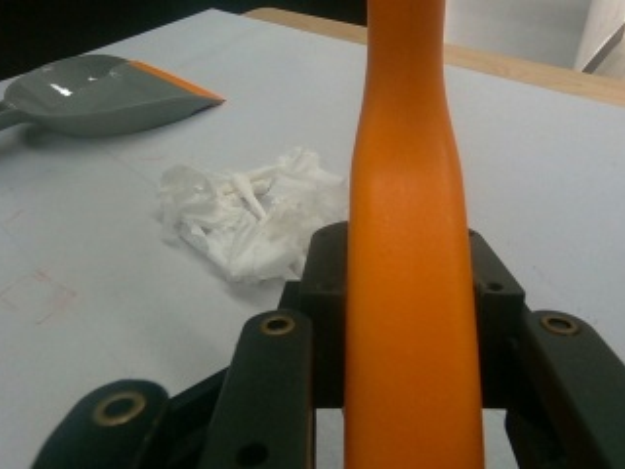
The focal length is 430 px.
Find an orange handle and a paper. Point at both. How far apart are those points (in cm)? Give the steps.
Orange handle: pixel (411, 397), depth ≈ 6.6 cm
Paper: pixel (247, 215), depth ≈ 26.2 cm
Difference across the image ≈ 8.4 cm
Depth difference = 26.2 − 6.6 = 19.6 cm
Straight-line distance = √(difference across the image² + depth difference²) = √(8.4² + 19.6²) = 21.3 cm
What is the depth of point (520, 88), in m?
0.393
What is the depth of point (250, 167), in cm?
32.6
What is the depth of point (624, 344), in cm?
20.0
